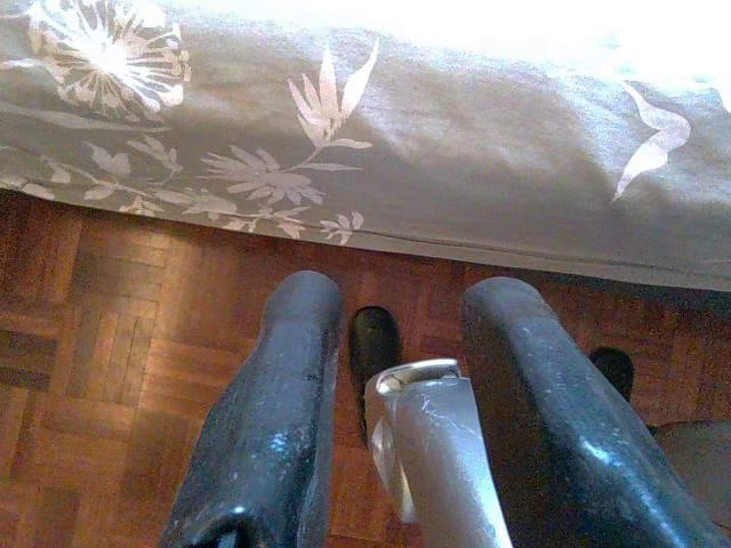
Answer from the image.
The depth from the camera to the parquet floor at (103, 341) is 66 centimetres.
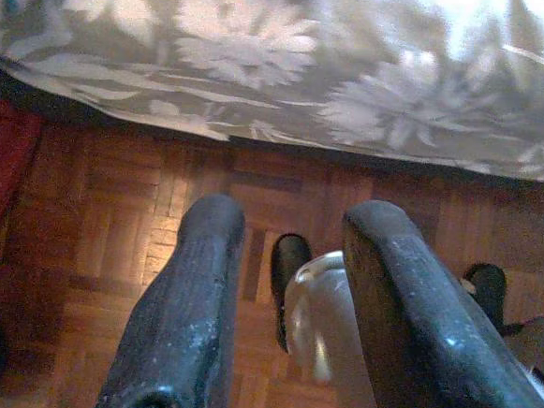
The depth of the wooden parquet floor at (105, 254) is 68 centimetres.
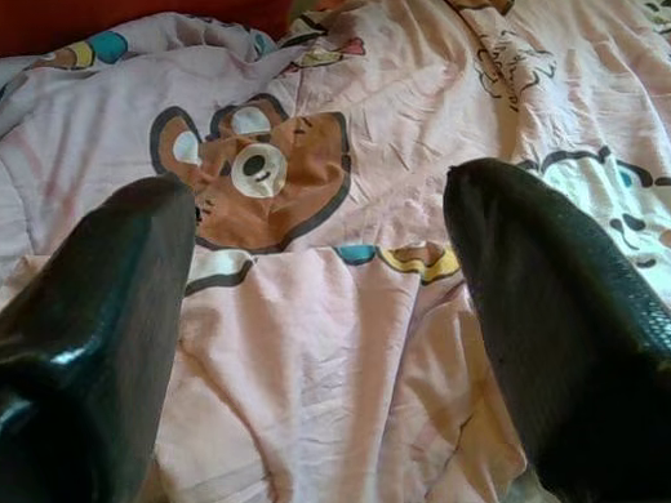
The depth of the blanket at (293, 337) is 32 centimetres.
